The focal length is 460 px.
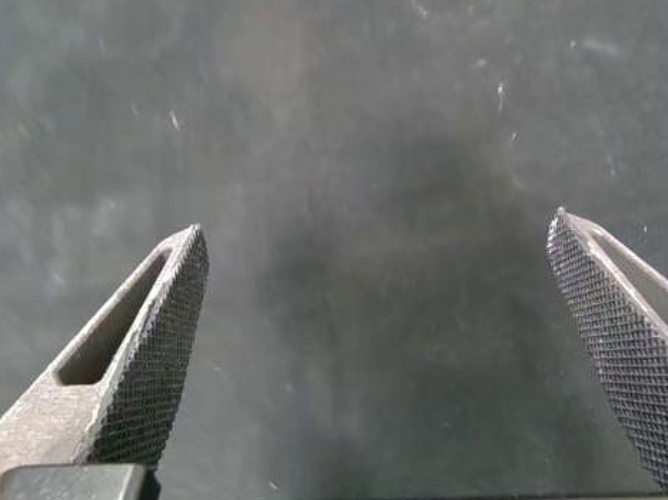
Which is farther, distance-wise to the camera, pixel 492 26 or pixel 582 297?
pixel 492 26

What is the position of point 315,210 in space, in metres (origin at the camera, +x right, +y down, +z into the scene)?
(-0.009, -0.019, 0.220)

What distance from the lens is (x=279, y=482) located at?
18.1 cm

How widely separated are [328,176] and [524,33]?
142mm

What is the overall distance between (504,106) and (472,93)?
1.8cm

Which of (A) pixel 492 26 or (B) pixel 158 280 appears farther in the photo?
(A) pixel 492 26

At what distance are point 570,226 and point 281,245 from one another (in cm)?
13.1

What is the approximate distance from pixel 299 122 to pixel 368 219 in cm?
6.4

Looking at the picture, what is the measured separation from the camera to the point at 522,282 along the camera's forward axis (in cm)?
20.8

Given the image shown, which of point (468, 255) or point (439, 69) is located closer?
point (468, 255)

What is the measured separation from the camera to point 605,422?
190mm

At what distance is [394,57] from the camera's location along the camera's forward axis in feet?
0.820

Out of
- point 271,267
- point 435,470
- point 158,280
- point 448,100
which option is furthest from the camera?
point 448,100

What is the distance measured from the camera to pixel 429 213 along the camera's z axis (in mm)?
219

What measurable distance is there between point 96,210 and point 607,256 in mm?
211

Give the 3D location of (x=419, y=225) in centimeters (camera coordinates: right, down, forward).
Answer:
(4.0, -1.2, 21.7)

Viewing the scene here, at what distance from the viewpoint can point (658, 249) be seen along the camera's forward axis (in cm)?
21.4

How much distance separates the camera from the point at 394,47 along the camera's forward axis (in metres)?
0.252

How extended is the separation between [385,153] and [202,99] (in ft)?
0.328

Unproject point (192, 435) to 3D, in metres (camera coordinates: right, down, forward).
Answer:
(-0.057, 0.075, 0.187)

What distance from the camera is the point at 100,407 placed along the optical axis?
0.072m

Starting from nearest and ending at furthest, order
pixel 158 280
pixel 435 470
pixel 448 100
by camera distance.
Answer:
pixel 158 280, pixel 435 470, pixel 448 100

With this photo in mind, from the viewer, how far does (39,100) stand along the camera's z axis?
0.243 m
